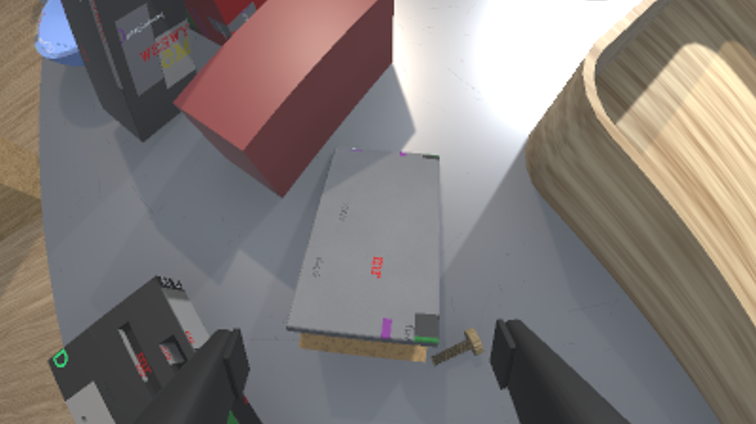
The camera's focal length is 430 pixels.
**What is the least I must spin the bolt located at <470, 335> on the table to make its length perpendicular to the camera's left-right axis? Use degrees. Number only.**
70

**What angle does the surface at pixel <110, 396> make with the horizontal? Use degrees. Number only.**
0

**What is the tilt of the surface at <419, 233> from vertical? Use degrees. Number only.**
59

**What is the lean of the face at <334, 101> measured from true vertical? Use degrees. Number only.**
0

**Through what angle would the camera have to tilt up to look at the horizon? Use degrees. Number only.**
75

